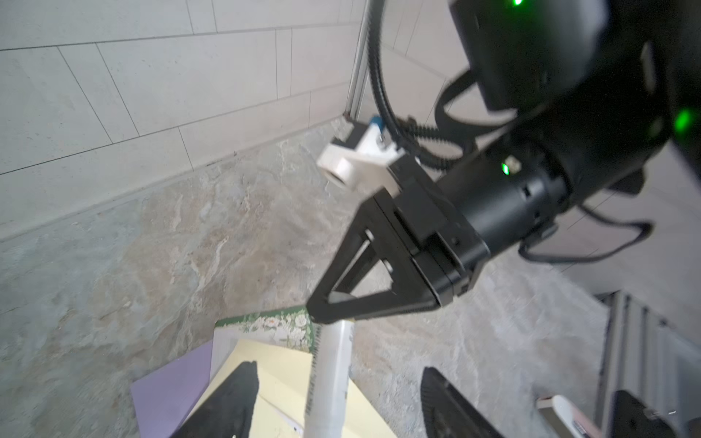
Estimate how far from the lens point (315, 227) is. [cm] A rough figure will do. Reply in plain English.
45 centimeters from the camera.
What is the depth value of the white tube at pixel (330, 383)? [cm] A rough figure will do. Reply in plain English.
15 centimeters.
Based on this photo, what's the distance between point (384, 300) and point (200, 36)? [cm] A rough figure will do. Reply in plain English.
~48 centimeters
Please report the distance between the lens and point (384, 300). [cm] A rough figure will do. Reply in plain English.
I'd estimate 14 centimeters.
